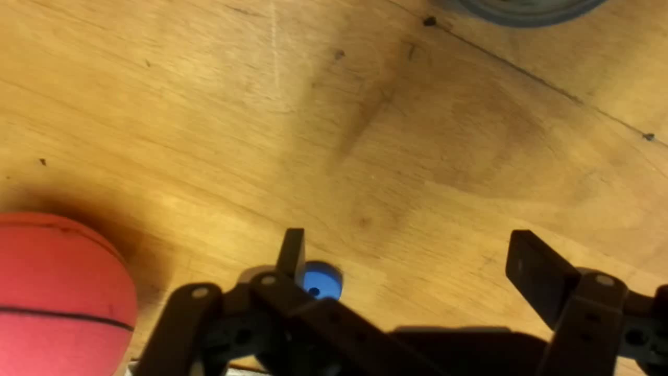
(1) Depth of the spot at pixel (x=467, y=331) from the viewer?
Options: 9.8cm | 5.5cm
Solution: 9.8cm
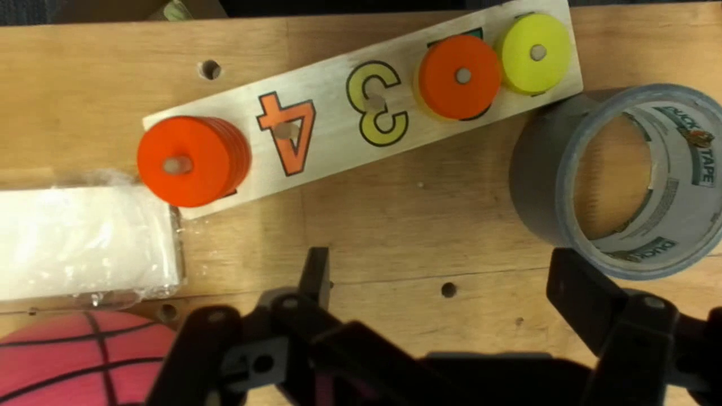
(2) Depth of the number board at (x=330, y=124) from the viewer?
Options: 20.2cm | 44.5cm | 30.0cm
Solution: 20.2cm
